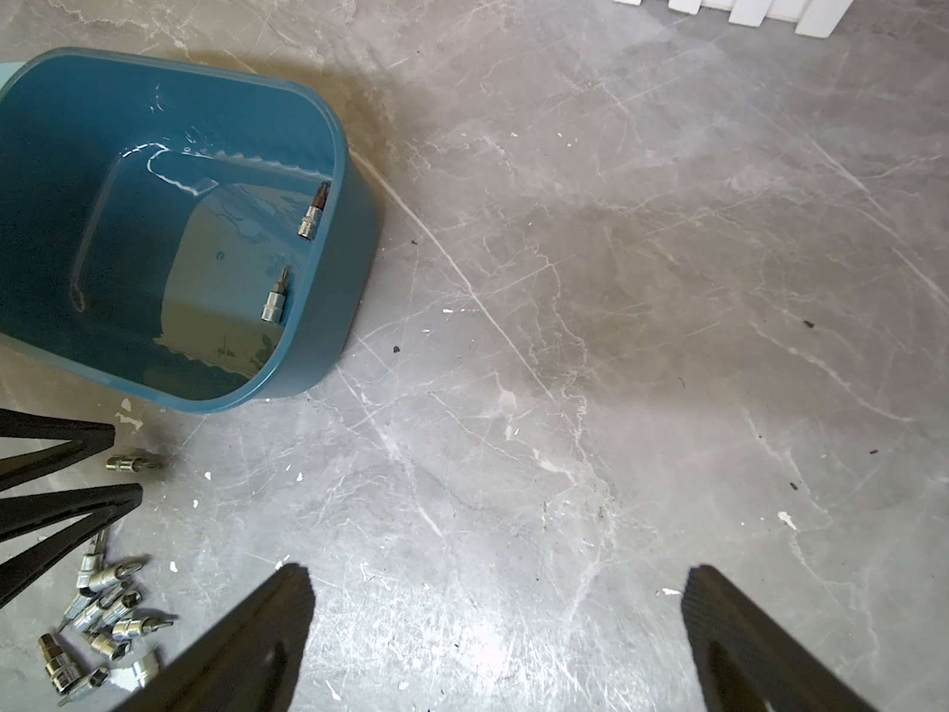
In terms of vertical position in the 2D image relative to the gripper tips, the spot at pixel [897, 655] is further down.
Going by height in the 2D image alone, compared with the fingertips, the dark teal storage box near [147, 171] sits higher.
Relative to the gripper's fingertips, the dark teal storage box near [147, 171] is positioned 0.257 meters to the left, 0.070 meters up and 0.260 meters forward.
